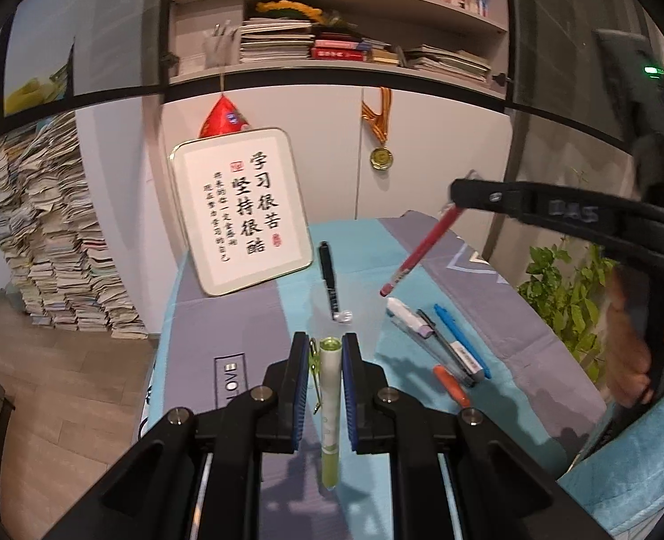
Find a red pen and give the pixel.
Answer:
[420,251]

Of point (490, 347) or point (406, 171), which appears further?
point (406, 171)

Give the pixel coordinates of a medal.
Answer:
[379, 156]

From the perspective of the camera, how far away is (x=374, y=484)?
0.622ft

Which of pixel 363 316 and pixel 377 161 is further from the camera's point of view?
pixel 377 161

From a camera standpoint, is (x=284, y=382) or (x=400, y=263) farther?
(x=400, y=263)

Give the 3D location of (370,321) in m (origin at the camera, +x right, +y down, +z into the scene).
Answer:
(0.053, 0.069, 0.364)

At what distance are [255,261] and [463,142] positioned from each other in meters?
0.697

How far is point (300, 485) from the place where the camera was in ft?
0.614

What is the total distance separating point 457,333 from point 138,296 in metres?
0.901

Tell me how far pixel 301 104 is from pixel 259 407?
0.674 meters

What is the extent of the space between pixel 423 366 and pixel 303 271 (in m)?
0.242

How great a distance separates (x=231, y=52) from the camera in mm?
511

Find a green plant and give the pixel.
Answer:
(568, 289)

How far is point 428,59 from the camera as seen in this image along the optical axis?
0.637 meters

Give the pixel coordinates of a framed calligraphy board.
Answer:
(240, 211)

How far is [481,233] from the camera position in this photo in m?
0.914

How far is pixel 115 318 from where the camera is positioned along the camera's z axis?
85.3 centimetres

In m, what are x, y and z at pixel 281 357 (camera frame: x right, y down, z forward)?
(-0.060, 0.104, 0.311)

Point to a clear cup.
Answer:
(344, 304)

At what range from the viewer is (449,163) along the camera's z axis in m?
0.731

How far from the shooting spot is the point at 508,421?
22.9 centimetres

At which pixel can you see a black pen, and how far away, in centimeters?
(328, 278), 27.2 centimeters
